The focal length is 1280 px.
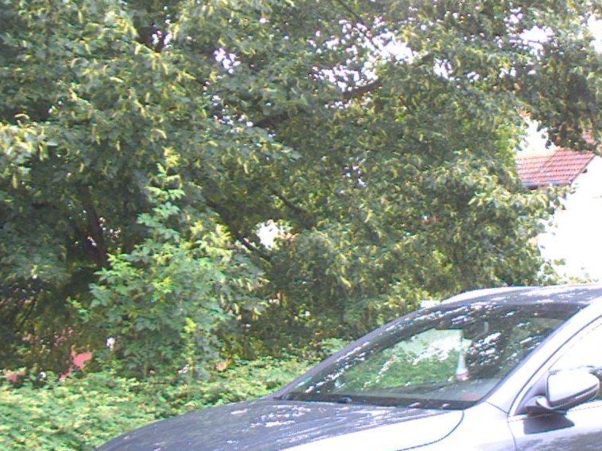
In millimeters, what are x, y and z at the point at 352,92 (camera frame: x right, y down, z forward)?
(445, -1101, 11098)

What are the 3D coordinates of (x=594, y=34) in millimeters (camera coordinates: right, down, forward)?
(2466, -1534, 10729)

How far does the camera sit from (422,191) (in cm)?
974

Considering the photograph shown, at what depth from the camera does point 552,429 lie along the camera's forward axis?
4.57 m

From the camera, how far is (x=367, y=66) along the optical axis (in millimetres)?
11575

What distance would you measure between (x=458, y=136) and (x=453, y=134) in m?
0.21

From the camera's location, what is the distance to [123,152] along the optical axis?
7.83 meters

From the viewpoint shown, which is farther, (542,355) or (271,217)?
(271,217)

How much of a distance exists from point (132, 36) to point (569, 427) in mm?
5225

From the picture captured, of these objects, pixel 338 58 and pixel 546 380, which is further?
pixel 338 58

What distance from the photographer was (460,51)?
926cm

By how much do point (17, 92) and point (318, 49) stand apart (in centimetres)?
241

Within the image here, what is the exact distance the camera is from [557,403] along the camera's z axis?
4.49m

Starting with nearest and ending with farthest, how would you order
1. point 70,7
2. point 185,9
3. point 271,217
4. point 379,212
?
1. point 70,7
2. point 185,9
3. point 379,212
4. point 271,217

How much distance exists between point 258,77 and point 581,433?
5172mm

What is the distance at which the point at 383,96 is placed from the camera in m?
11.6

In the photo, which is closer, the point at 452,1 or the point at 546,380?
the point at 546,380

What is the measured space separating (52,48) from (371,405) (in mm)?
4471

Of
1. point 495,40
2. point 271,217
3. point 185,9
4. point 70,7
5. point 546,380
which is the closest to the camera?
point 546,380

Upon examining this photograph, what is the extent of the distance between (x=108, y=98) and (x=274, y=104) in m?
1.55

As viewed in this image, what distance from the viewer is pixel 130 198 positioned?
964 centimetres

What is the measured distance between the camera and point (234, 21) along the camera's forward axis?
7.98 metres

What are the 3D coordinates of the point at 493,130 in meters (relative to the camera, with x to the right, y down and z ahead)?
(1.81, -0.84, 11.96)
